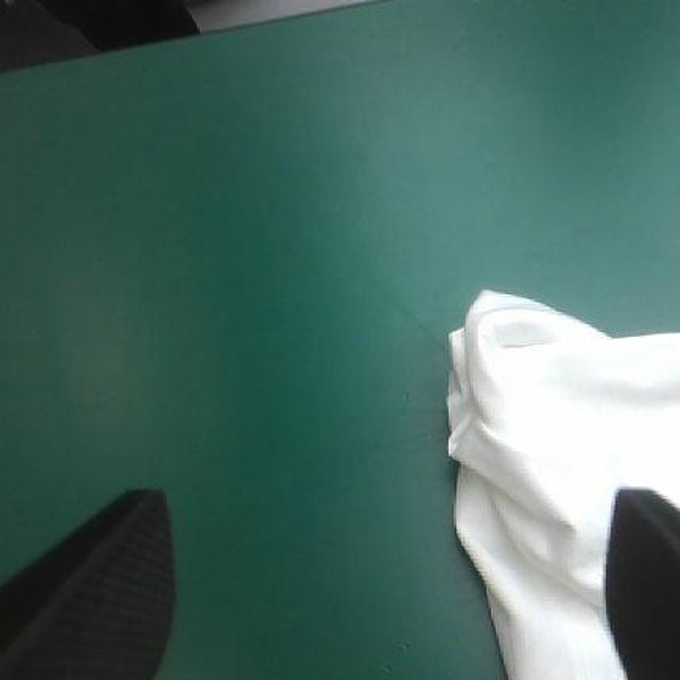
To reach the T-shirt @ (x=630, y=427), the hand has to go right.
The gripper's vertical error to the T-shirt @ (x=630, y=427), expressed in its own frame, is 11.9cm down.
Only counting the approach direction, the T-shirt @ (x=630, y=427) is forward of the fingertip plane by 26.9cm.
